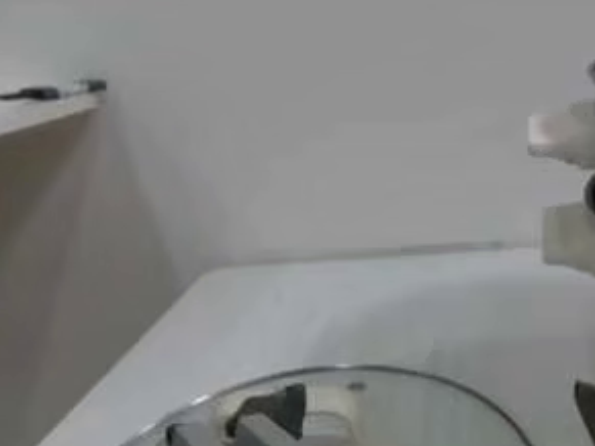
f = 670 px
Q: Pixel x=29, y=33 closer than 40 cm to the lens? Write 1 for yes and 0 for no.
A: 0
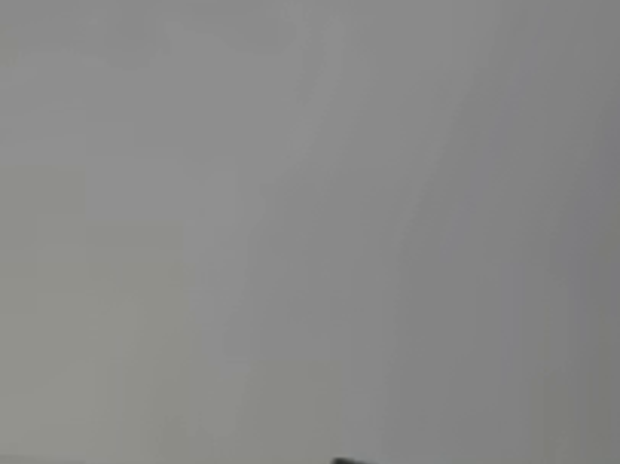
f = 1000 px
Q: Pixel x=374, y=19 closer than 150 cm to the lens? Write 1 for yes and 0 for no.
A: 1
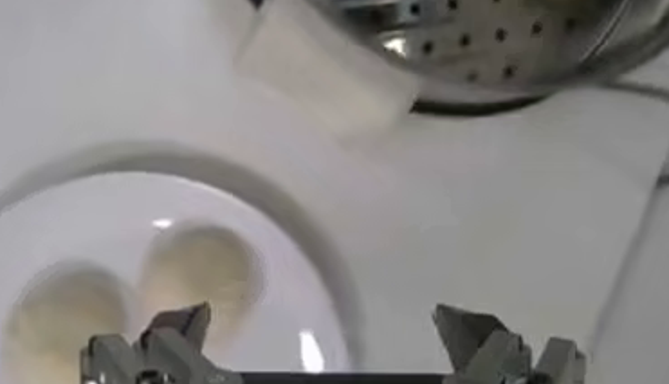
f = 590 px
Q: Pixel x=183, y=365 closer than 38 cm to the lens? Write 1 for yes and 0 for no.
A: 1
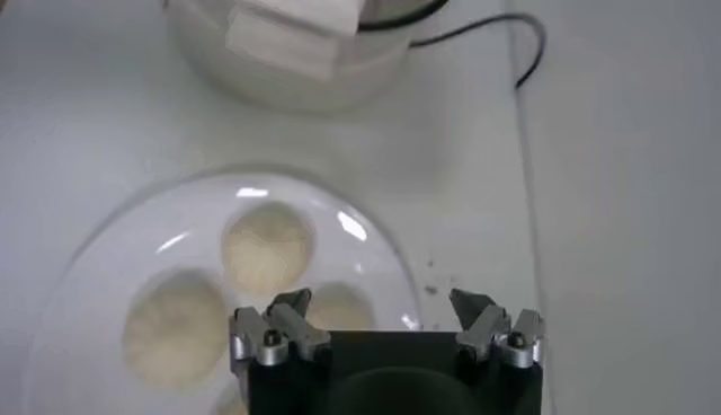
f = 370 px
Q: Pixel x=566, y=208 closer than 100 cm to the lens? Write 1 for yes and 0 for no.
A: 1
